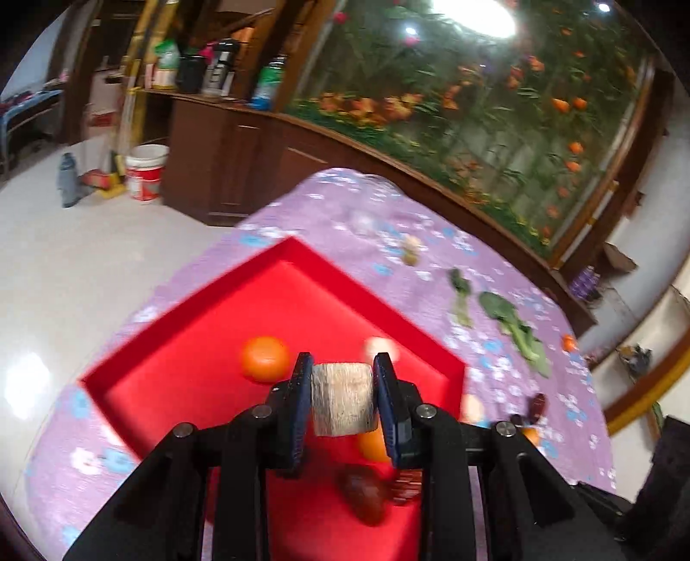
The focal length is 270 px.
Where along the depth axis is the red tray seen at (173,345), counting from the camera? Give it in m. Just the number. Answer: 0.161
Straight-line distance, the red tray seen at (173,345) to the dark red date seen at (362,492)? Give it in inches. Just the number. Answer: 6.4
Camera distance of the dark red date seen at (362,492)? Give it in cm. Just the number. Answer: 12.8
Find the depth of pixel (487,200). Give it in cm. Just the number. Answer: 121.9
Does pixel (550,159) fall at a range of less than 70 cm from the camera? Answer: Nope.
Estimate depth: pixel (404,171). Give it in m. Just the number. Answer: 1.151
